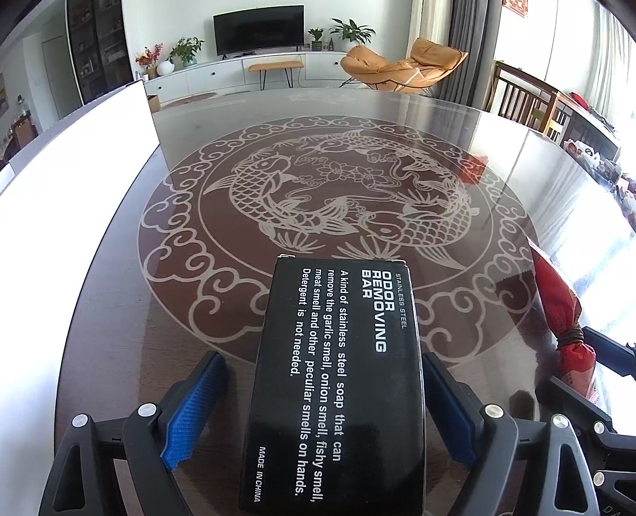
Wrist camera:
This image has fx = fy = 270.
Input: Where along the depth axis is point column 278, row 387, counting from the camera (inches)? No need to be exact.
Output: About 3 in.
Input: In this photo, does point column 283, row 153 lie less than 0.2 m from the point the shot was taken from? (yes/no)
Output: No
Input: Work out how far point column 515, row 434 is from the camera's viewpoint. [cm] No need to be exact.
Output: That's 5 cm.
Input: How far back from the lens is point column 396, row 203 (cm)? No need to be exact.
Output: About 20 cm from the camera.
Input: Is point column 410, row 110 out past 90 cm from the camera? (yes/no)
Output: No
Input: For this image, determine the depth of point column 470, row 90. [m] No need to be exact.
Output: 1.73 m.
